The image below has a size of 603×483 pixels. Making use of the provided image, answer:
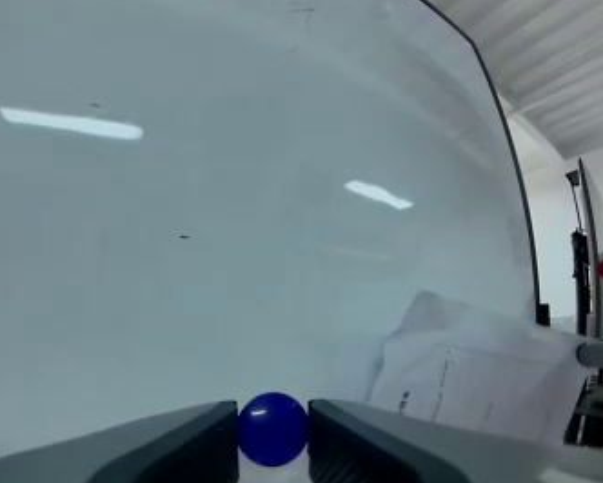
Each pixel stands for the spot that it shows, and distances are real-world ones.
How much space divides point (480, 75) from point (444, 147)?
1.097 ft

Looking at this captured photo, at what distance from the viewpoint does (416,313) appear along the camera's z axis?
8.66 inches

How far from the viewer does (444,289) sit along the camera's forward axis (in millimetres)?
246

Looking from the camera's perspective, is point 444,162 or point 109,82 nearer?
point 109,82

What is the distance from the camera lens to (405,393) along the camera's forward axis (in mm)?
195

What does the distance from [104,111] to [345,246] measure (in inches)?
6.99

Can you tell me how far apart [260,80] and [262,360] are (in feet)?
0.632

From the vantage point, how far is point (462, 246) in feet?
0.908

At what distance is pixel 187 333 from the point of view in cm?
13.0

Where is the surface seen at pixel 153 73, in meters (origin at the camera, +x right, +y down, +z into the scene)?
(-0.092, -0.111, 0.147)

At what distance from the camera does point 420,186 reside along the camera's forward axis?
256 mm

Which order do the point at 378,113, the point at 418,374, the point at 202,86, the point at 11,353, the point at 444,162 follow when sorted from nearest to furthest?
1. the point at 11,353
2. the point at 202,86
3. the point at 418,374
4. the point at 378,113
5. the point at 444,162

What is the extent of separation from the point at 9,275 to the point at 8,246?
0.049 ft

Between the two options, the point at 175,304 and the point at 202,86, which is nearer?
the point at 175,304

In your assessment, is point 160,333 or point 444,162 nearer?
point 160,333

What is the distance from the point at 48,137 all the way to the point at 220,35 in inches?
5.73

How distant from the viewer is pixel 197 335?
13.2 centimetres

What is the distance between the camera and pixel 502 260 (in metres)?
0.329

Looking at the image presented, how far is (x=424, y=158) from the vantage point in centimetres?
27.1

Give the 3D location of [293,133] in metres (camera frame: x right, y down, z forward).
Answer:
(-0.005, -0.078, 0.191)

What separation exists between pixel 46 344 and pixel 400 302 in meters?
0.233

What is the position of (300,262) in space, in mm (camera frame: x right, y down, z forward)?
(0, 13, 173)

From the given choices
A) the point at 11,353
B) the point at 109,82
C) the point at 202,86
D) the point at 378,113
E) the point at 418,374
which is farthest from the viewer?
the point at 378,113
